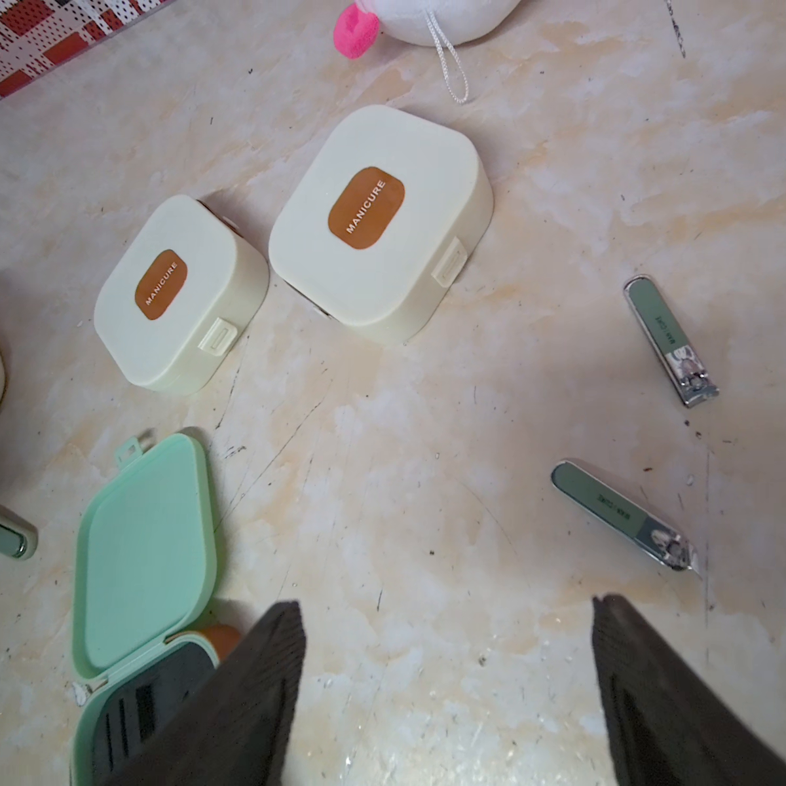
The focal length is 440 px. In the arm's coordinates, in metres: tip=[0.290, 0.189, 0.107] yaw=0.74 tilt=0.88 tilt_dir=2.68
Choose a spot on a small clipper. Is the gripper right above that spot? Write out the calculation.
Small clipper: pixel (689, 374)
Where the gripper would land: (537, 601)
Gap right in the picture ≈ 0.068 m
Gap up in the picture ≈ 0.082 m
Picture right, in the arm's axes = (cos(yaw), sin(yaw)) = (cos(0.74), sin(0.74)) = (0.738, 0.674)
Picture up, in the arm's axes = (-sin(yaw), cos(yaw)) = (-0.674, 0.738)
Move = gap right × picture right + gap up × picture up = 0.068 × (0.738, 0.674) + 0.082 × (-0.674, 0.738) = (-0.005, 0.106) m
Target = tip + move = (0.290, 0.189) + (-0.005, 0.106) = (0.285, 0.295) m
Distance to move = √((-0.005)² + 0.106²) = 0.106 m
Lined up (within 0.02 m)? 0.106 ≥ 0.02, so no
